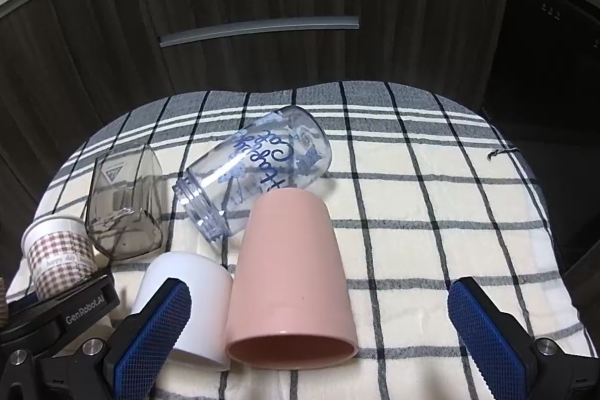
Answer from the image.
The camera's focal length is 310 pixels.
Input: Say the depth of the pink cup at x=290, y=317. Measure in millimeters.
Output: 136 millimeters.
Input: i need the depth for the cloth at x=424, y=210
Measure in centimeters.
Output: 26.0 centimeters.
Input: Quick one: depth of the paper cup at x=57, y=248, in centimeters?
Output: 17.0 centimeters.
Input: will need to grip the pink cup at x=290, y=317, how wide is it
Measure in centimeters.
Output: 6.2 centimeters.
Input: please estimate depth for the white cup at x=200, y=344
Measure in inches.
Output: 5.6 inches.
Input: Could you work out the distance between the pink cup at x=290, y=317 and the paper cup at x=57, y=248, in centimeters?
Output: 18.7 centimeters.
